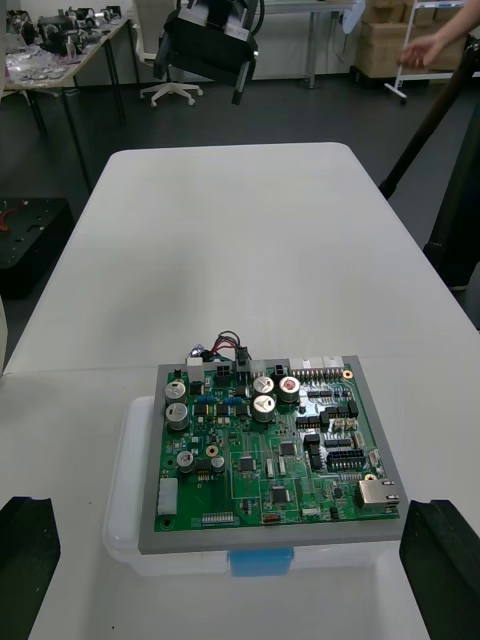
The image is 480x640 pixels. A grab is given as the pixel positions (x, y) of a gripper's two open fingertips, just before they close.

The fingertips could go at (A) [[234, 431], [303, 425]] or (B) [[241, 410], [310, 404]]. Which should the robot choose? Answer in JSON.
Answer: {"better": "B", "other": "slips"}

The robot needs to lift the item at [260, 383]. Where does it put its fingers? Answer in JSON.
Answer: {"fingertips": [[249, 431], [293, 373]]}

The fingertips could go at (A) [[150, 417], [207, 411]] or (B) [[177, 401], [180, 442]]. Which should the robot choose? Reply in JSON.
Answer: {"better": "A", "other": "blocked"}

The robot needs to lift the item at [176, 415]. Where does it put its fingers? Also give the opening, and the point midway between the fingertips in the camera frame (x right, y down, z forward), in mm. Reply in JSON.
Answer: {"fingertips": [[155, 427], [201, 414]], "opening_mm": 40, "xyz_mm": [-46, 83, 328]}

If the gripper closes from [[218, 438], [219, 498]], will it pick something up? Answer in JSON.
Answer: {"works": true}

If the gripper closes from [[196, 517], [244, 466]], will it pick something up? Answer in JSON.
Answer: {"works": false, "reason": "misses"}

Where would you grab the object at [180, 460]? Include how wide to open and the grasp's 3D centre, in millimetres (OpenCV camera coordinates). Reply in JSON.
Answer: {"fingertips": [[200, 487], [202, 444]], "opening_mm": 34, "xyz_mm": [-25, 111, 301]}

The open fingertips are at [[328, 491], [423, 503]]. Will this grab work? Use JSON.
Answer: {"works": true}

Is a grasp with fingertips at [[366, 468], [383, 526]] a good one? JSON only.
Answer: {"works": true}

